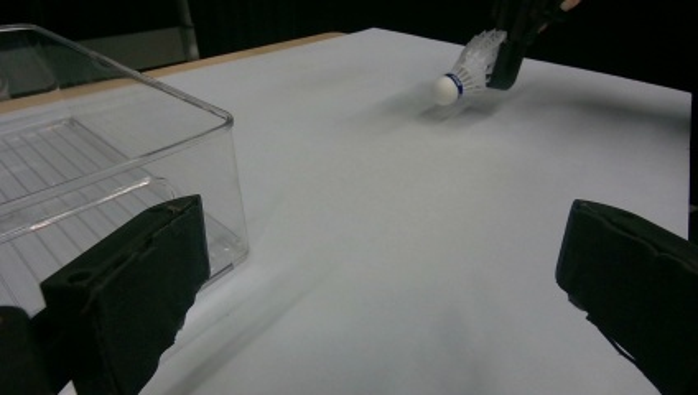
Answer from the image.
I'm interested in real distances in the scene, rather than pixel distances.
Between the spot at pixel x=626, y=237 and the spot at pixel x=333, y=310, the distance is 4.9 in.
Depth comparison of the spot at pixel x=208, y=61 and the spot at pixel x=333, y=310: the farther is the spot at pixel x=208, y=61.
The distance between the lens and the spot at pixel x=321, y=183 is 10.0 in.
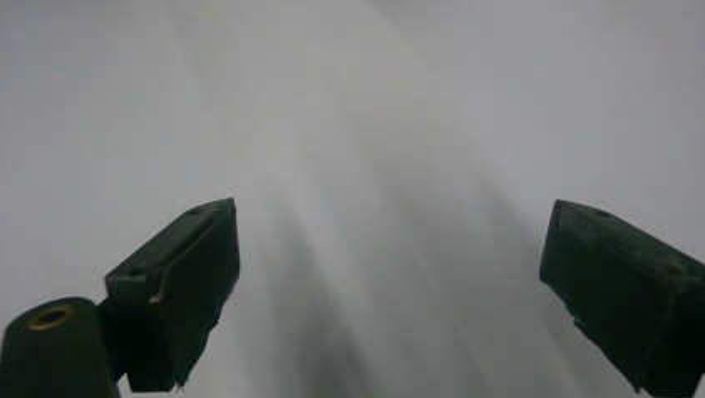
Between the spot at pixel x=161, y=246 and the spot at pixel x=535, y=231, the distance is 5.4 in.
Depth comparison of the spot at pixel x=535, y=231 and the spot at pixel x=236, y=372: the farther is the spot at pixel x=535, y=231.
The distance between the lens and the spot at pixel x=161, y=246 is 2.7 in.
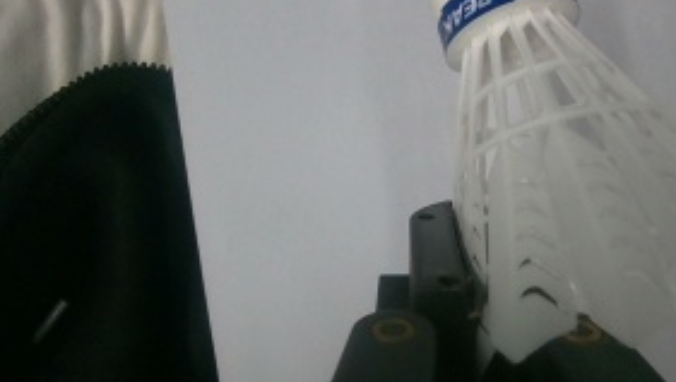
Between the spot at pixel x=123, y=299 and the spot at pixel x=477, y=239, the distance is 7.2 in.
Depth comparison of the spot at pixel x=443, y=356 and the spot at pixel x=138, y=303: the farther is the spot at pixel x=138, y=303.
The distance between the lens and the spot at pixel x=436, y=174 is 6.7 in.
